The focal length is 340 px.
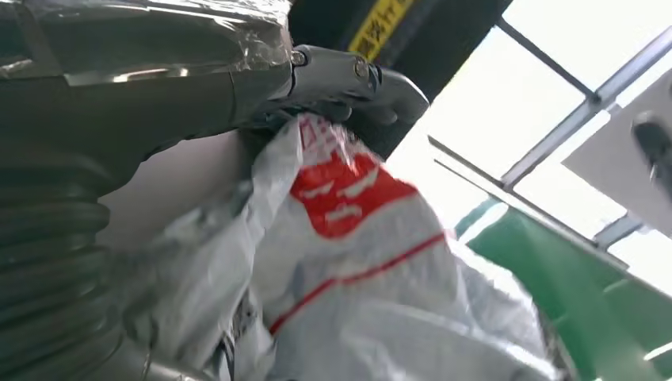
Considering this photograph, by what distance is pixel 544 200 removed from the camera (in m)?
2.624

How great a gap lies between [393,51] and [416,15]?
3.1 cm

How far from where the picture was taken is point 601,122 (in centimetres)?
211.3

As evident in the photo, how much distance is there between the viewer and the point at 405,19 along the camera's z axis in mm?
259

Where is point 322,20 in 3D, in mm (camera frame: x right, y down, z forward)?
(-12, -137, 270)

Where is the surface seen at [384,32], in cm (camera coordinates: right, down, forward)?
(3.7, -12.6, 26.6)

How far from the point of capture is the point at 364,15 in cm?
26.2

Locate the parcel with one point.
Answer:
[356,262]

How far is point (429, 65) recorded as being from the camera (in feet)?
0.902

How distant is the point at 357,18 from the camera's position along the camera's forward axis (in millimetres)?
265

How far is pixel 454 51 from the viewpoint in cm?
26.6

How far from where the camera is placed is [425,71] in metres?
0.278
